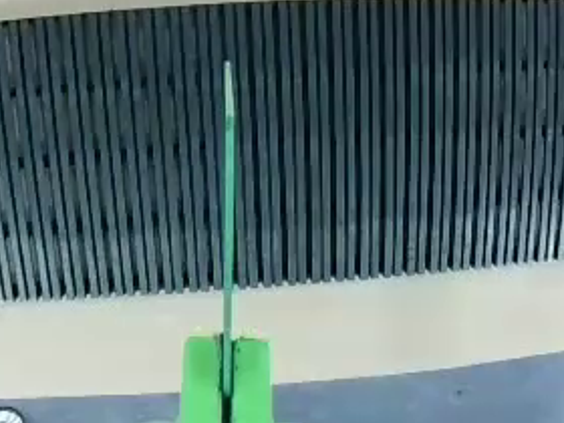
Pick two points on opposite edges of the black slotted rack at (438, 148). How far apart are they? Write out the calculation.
Actual span ≈ 17.7 cm
Edges: (253, 2), (275, 287)
Span in pixels = √((275 - 253)² + (287 - 2)²) = 286 px
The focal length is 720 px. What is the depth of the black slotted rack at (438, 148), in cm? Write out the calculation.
Distance from the camera = focal length · actual span / span in pixels = 720 · 17.7 / 286 = 44.6 cm
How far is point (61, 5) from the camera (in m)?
0.426
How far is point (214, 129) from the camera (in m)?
0.426
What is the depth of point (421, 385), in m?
1.492
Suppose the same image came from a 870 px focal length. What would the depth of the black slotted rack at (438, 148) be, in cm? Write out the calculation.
Distance from the camera = focal length · actual span / span in pixels = 870 · 17.7 / 286 = 53.8 cm
